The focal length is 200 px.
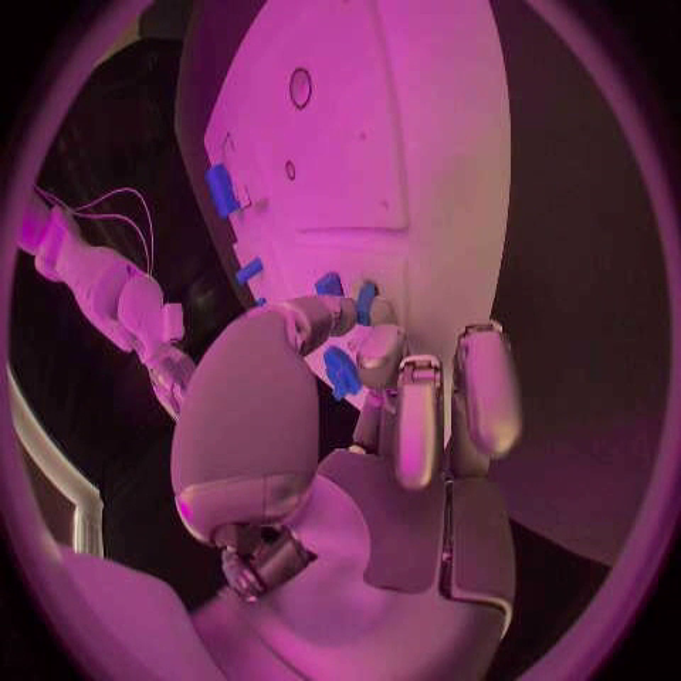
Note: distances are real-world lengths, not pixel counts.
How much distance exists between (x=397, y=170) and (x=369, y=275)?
0.061 meters

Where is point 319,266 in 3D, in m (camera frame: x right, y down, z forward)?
(-0.019, -0.052, 0.164)

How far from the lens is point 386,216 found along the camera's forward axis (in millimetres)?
94

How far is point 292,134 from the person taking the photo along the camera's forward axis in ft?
0.330

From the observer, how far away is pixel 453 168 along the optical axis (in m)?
0.063

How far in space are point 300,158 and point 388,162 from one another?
69 mm

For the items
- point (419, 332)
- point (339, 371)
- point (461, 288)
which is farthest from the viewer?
point (339, 371)

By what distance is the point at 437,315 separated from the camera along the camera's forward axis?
0.110m

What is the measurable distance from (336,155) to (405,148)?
41mm

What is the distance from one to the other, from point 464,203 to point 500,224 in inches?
0.71

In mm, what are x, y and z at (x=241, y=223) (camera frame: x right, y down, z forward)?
(-152, -142, 247)

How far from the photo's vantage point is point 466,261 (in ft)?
0.269

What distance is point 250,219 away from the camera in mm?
219

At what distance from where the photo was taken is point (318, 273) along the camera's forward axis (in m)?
0.171

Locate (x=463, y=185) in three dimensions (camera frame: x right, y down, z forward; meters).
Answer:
(0.054, -0.055, 0.064)

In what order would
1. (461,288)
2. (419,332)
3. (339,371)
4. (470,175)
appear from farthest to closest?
(339,371), (419,332), (461,288), (470,175)

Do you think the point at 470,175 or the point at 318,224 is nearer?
the point at 470,175

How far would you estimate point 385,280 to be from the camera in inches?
4.80

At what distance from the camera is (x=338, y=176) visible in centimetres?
9.9

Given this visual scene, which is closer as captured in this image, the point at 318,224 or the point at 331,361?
the point at 318,224

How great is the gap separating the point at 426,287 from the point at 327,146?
9.1 cm

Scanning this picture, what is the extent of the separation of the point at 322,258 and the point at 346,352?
3.75 inches

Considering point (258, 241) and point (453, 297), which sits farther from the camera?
point (258, 241)
